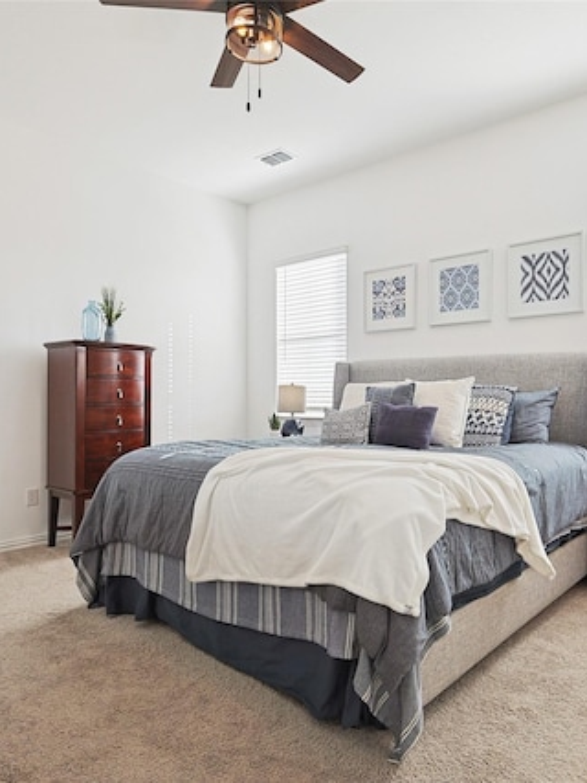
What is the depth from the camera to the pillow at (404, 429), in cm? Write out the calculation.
Edge pixels: (374, 426), (433, 426)
Real span parallel to the image plane ≈ 32.1 cm
Span in the image = 433 - 374 = 59 px
Focal length ≈ 590 px
Depth = focal length × real span / span in the image = 590 × 32.1 / 59 = 321.0 cm
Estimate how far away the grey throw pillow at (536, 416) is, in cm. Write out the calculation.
Edge pixels: (533, 391), (533, 443)
Real span parallel to the image plane ≈ 30.9 cm
Span in the image = 443 - 391 = 52 px
Depth = focal length × real span / span in the image = 590 × 30.9 / 52 = 350.6 cm
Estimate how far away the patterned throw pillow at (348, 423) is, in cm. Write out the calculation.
Edge pixels: (321, 423), (369, 423)
Real span parallel to the image plane ≈ 27.8 cm
Span in the image = 369 - 321 = 48 px
Depth = focal length × real span / span in the image = 590 × 27.8 / 48 = 341.7 cm
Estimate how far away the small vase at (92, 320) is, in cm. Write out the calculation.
Edge pixels: (92, 300), (92, 341)
Real span parallel to the image plane ≈ 29.7 cm
Span in the image = 341 - 300 = 41 px
Depth = focal length × real span / span in the image = 590 × 29.7 / 41 = 427.4 cm
